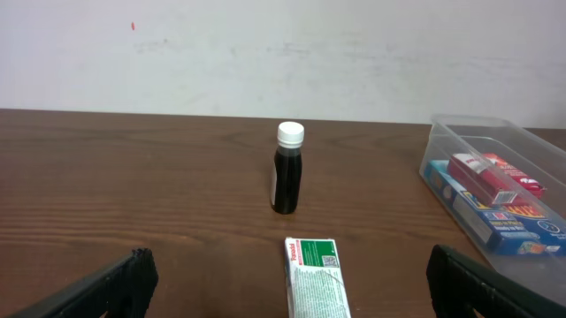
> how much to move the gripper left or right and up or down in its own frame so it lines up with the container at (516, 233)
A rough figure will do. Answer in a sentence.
Move the gripper 25 centimeters to the right and 14 centimeters down.
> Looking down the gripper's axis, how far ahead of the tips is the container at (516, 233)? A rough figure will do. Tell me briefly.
I'd say 17 centimeters.
